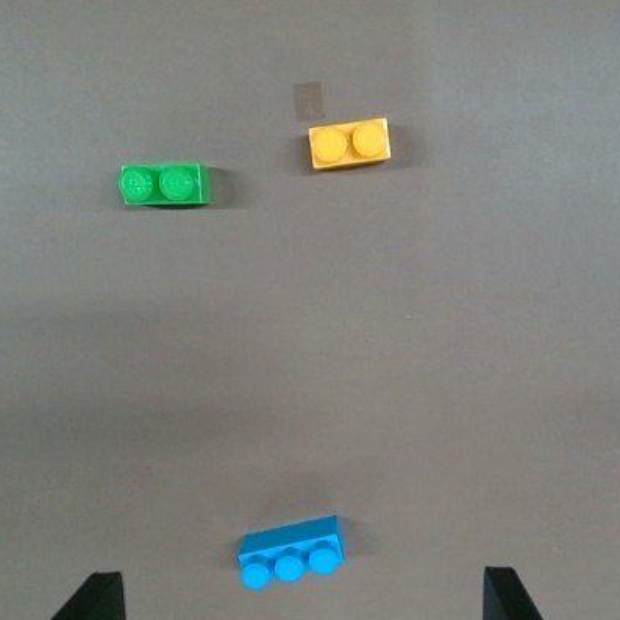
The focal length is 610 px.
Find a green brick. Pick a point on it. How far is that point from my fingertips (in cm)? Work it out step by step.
Where the fingertips would meet: pixel (307, 580), depth ≈ 16.4 cm
Green brick: pixel (181, 185), depth ≈ 46.9 cm
Ahead = object depth − fingertip depth = 46.9 − 16.4 = 30.5 cm
Right of the fingertips ≈ -11.7 cm
Down from the fingertips ≈ -19.2 cm
Distance = √(ahead² + right² + down²) = √(30.5² + (-11.7)² + (-19.2)²) = 37.9 cm
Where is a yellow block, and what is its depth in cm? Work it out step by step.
Location: (356, 142)
Edge pixels: (312, 149), (388, 139)
Apparent size = √((388 − 312)² + (149 − 139)²) = 77 px
Actual size ≈ 6.0 cm
Distance from the camera = focal length × actual size ÷ apparent size = 610 × 6.0 ÷ 77 = 47.5 cm
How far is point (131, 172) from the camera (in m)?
0.468
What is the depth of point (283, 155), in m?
0.515
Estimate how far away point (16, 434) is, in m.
0.568
